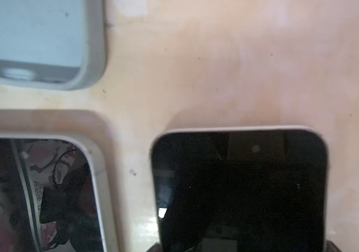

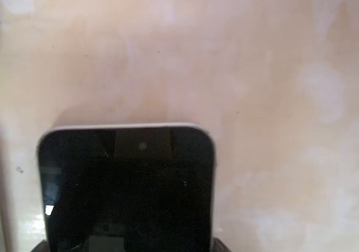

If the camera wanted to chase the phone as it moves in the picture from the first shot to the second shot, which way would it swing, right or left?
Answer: left
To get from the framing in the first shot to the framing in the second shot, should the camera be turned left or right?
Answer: right
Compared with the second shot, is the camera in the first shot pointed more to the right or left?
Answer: left
